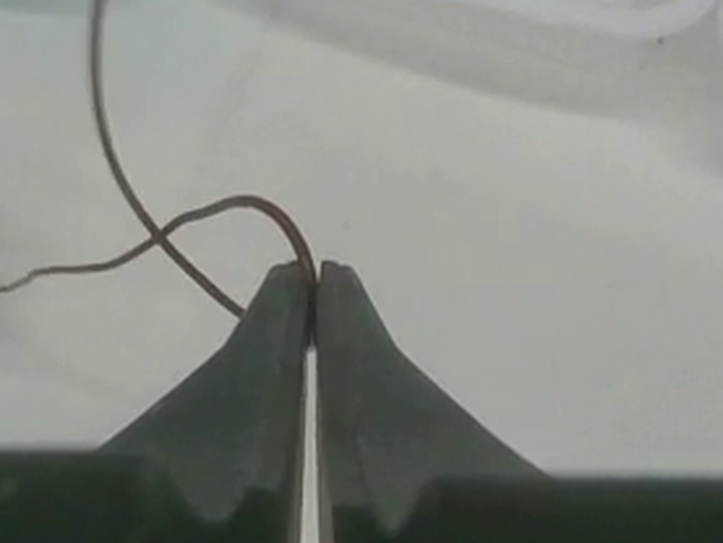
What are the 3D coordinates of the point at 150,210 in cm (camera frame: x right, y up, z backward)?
(-11.3, 3.5, -55.1)

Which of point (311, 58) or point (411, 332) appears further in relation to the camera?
point (311, 58)

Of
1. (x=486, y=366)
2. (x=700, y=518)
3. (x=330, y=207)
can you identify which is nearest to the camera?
(x=700, y=518)

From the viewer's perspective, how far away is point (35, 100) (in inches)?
22.96

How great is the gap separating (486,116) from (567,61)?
0.051 metres

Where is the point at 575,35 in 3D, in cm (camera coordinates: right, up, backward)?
(10.2, 11.3, -47.7)

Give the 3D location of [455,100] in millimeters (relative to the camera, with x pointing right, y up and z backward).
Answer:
(53, 95, -557)

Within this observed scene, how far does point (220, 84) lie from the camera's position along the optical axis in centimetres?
57.5

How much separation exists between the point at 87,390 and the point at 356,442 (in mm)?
457

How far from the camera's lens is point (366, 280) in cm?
52.3

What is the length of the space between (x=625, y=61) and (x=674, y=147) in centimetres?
5.3

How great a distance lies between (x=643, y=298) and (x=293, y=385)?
0.435 metres

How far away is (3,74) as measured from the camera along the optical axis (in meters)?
0.591

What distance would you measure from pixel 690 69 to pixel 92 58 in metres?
0.340

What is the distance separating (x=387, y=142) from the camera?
0.551 m

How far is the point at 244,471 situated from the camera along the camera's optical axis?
7.5cm

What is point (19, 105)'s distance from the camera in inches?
22.94

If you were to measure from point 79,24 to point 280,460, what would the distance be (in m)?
0.569

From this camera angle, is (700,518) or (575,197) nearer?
(700,518)

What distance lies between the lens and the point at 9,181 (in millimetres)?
565

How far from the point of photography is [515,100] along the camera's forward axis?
55.3 centimetres

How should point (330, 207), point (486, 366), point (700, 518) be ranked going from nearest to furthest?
1. point (700, 518)
2. point (486, 366)
3. point (330, 207)
